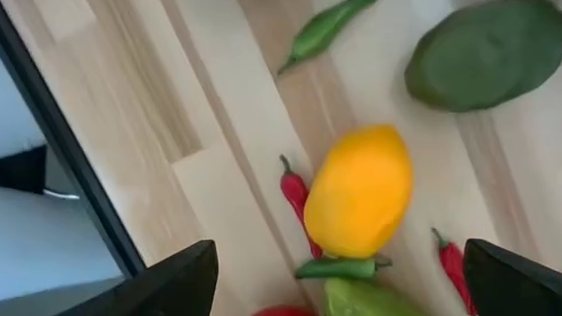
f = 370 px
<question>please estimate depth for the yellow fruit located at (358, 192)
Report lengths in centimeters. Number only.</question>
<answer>18.6</answer>
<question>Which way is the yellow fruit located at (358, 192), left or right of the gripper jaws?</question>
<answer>right</answer>
